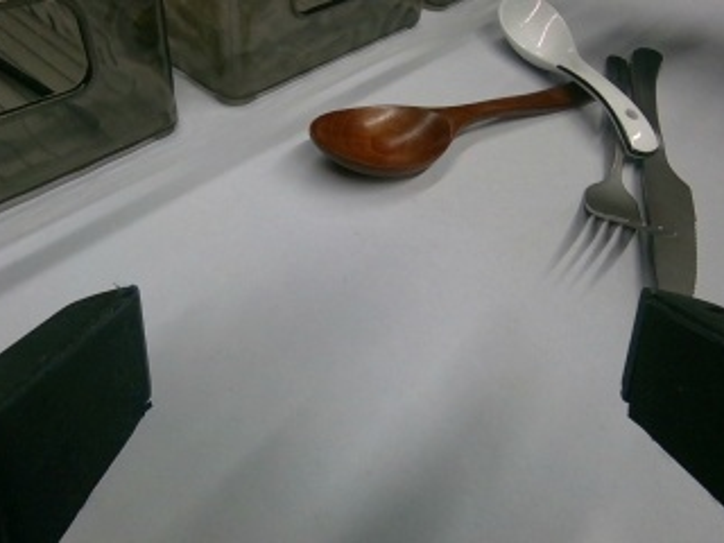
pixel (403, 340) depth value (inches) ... 6.1
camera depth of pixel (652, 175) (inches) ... 8.8
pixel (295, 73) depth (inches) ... 9.2
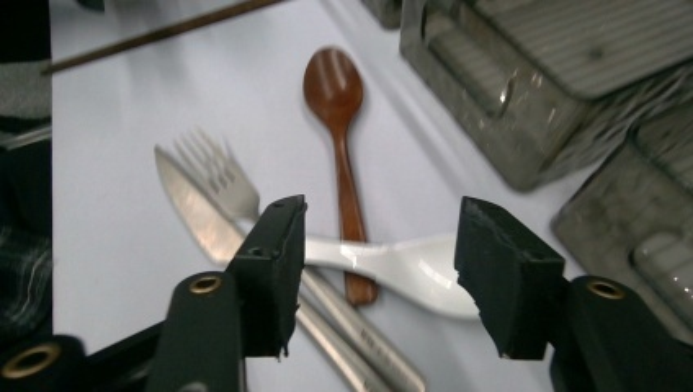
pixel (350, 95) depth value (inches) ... 9.4
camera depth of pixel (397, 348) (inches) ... 6.7
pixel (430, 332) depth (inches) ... 6.8
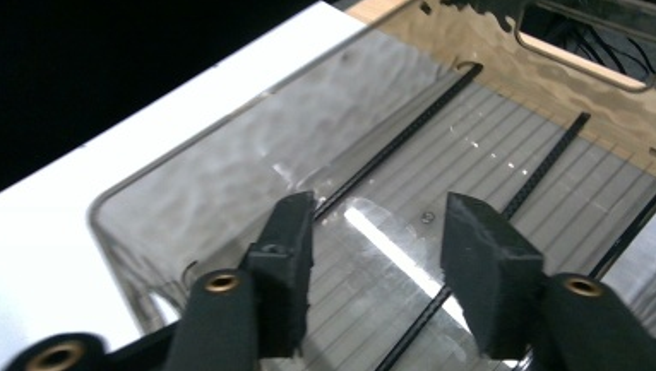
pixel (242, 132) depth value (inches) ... 7.4
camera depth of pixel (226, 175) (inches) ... 7.8
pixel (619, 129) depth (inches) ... 8.4
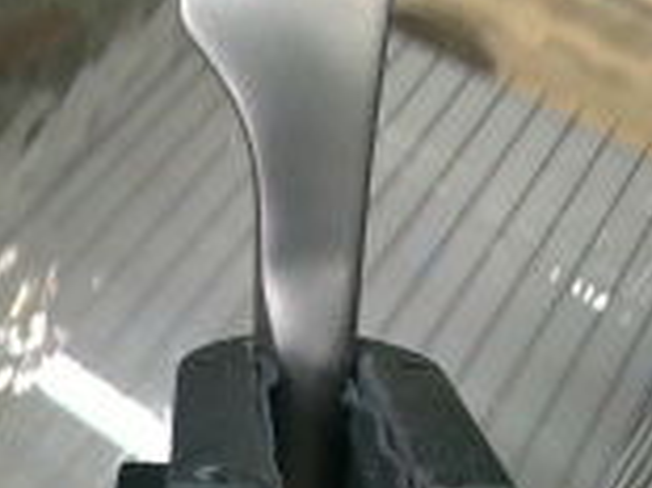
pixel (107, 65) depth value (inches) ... 9.3
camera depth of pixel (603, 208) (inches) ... 9.7
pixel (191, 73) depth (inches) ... 10.0
